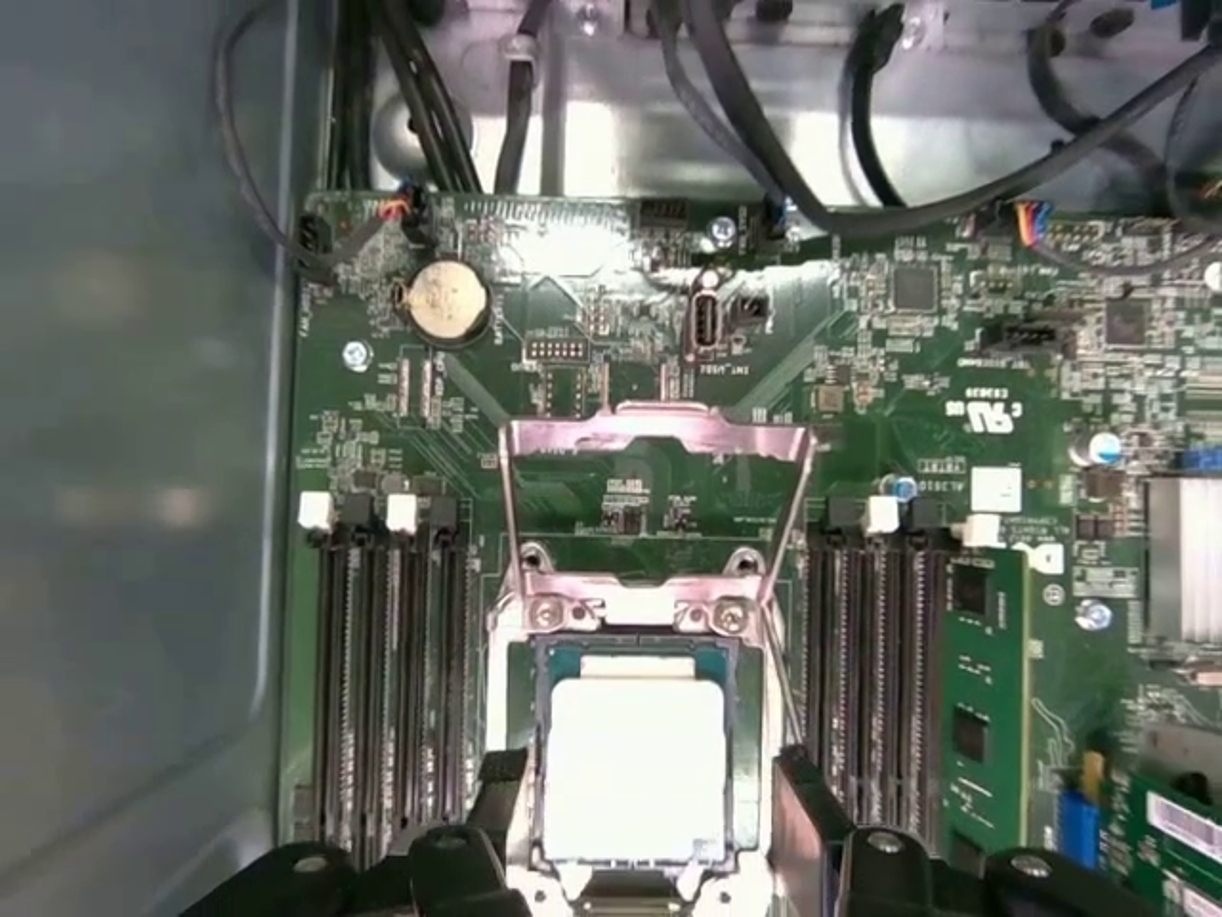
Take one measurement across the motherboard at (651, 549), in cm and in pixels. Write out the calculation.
Actual size ≈ 22.9 cm
Edge pixels: (290, 540), (1189, 563)
Apparent size = √((1189 − 290)² + (563 − 540)²) = 899 px
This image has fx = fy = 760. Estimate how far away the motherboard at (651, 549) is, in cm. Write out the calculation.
Distance from the camera = focal length × actual size ÷ apparent size = 760 × 22.9 ÷ 899 = 19.4 cm
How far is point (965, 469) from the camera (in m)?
0.20
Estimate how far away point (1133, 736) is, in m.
0.20
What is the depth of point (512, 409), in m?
0.20
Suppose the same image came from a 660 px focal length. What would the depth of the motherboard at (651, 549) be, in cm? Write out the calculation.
Distance from the camera = focal length × actual size ÷ apparent size = 660 × 22.9 ÷ 899 = 16.8 cm
